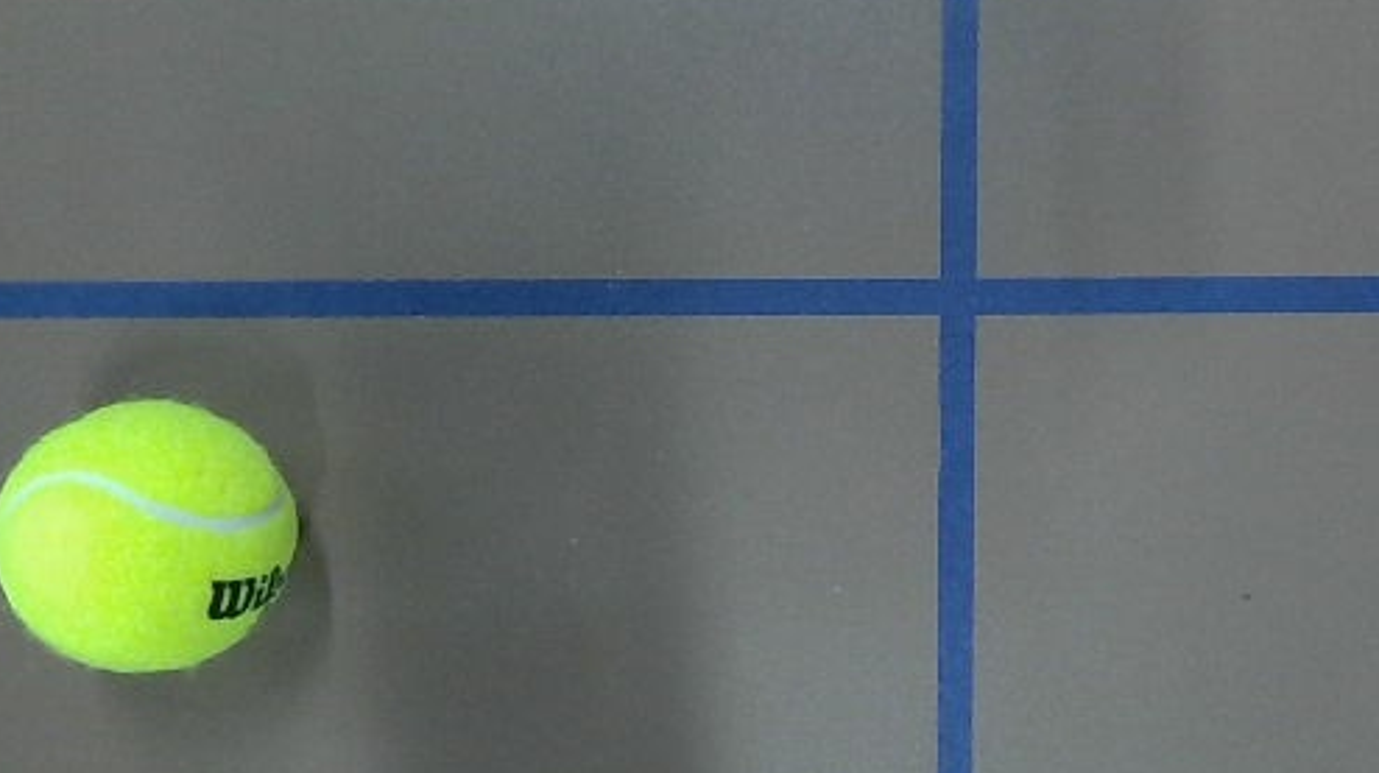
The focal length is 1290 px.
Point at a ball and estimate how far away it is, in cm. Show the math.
Pixel: (143, 523)
Opposite edges: (84, 418), (205, 660)
Span in pixels = √((205 - 84)² + (660 - 418)²) = 271 px
Actual span ≈ 6.4 cm
Depth = focal length × actual span / span in pixels = 1290 × 6.4 / 271 = 30.5 cm
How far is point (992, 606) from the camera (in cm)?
36.1
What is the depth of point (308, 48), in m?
0.353
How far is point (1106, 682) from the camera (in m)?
0.362
